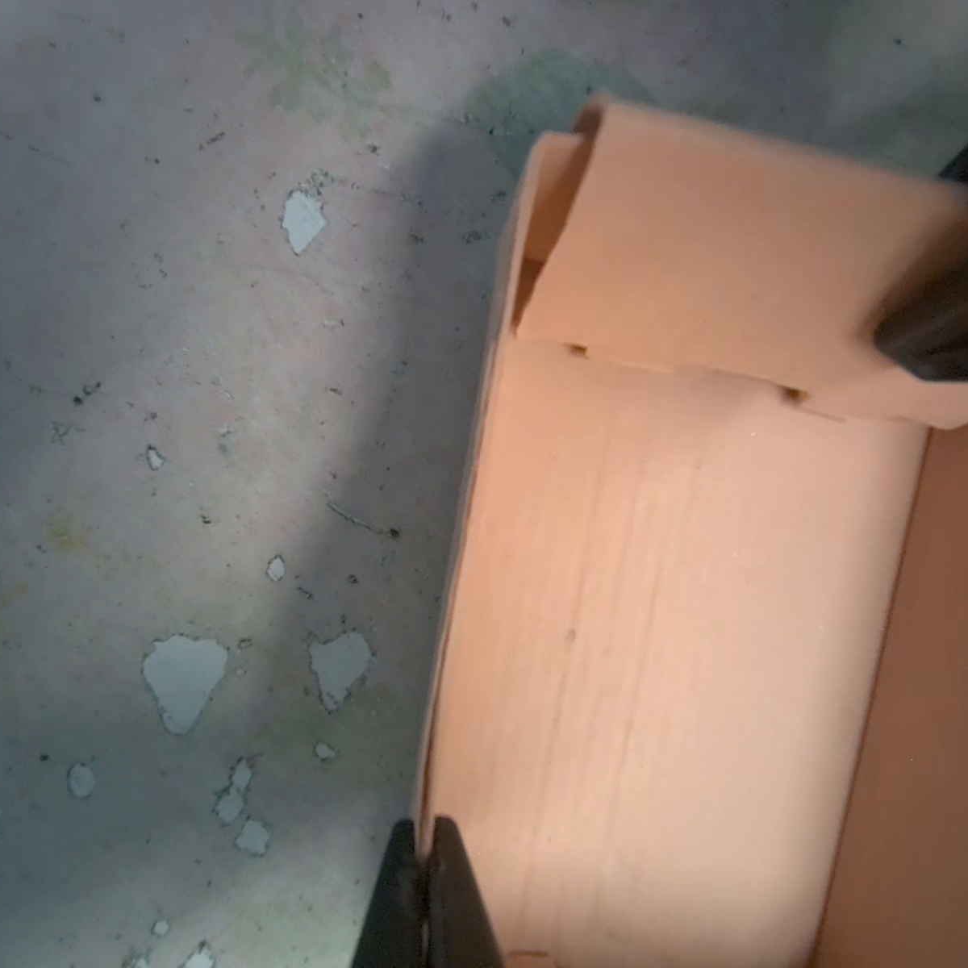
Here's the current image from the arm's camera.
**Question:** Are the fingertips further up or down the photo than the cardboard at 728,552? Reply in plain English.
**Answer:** The fingertips are further down in the photo.

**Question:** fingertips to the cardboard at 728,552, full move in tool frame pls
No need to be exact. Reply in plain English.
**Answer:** It needs 7 cm right, 3 cm up and 4 cm forward.

